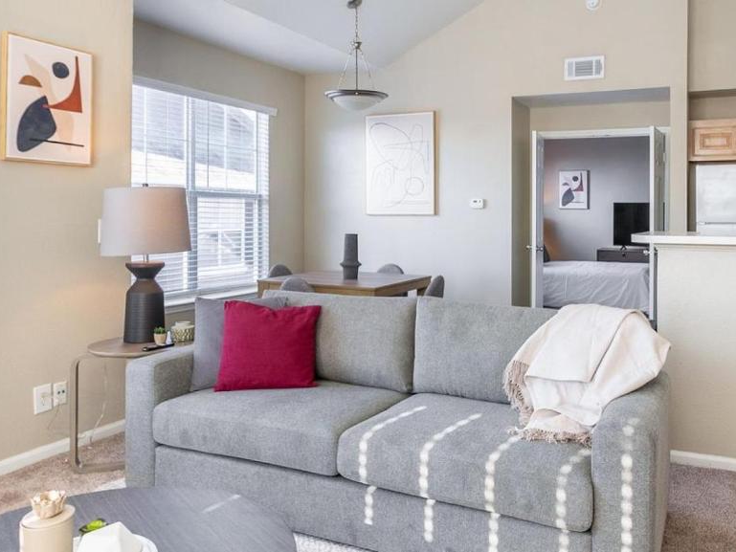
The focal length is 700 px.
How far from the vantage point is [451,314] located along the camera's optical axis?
117 inches

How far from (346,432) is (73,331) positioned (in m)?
1.87

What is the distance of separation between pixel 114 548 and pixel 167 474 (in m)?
1.44

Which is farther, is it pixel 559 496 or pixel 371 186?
pixel 371 186

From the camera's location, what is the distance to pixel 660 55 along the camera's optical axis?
18.0ft

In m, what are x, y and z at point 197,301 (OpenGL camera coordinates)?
(-0.79, -0.12, -3.25)

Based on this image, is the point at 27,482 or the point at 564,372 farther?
the point at 27,482

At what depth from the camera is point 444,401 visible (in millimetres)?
2834

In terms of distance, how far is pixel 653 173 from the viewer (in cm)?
570

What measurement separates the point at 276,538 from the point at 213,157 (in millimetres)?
4392

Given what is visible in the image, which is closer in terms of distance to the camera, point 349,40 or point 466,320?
point 466,320

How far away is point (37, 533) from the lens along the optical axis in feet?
4.60

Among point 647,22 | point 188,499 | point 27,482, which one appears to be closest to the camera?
point 188,499

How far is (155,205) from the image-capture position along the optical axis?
328 centimetres

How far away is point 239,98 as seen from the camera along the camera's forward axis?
19.4 feet

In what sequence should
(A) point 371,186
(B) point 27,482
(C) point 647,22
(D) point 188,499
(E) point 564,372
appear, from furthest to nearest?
(A) point 371,186, (C) point 647,22, (B) point 27,482, (E) point 564,372, (D) point 188,499

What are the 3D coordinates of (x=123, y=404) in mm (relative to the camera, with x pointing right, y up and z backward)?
(-1382, -726, -3970)

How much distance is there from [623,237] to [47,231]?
26.2ft

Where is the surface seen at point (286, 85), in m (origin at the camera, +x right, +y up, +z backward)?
(-0.77, 1.80, -6.60)

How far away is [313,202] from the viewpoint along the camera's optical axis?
6.99 meters

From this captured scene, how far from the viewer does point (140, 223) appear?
128 inches

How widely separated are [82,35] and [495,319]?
254 cm

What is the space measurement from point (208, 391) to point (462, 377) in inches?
42.8
